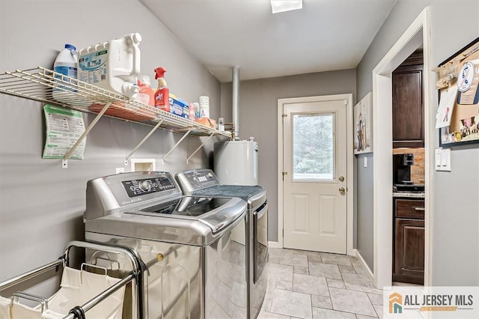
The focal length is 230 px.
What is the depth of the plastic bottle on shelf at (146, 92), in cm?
131.5
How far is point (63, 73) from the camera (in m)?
1.00
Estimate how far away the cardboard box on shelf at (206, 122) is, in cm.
206.1
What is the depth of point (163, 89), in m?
1.39
